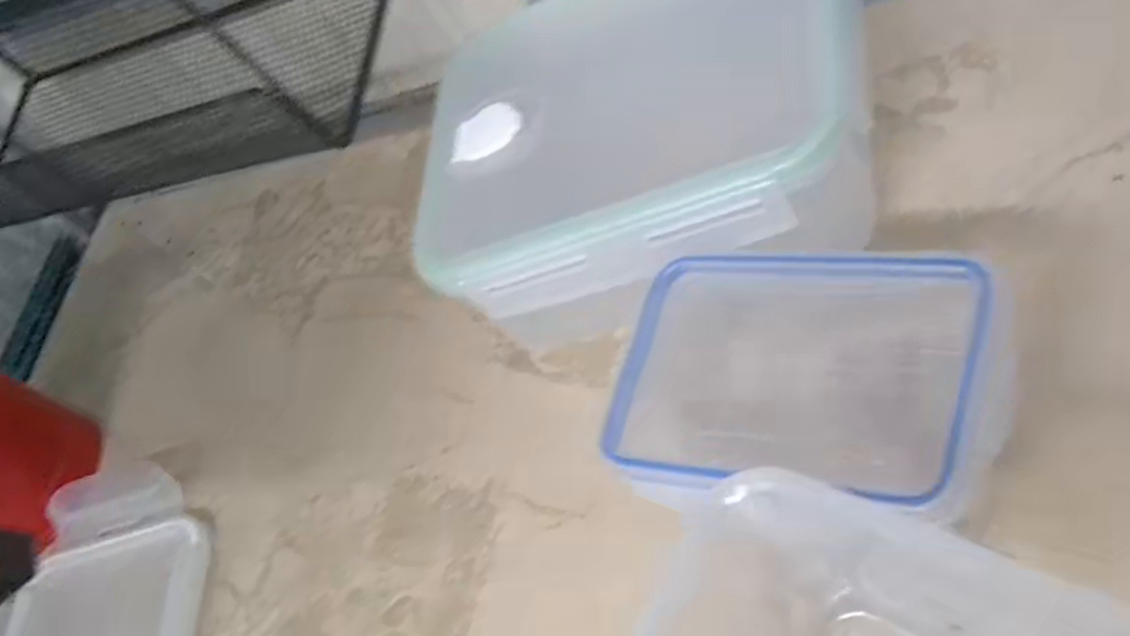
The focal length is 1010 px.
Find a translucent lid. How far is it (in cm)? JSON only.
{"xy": [663, 87], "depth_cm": 41.2}
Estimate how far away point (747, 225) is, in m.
0.39
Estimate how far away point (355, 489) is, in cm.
50.7
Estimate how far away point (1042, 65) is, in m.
0.43
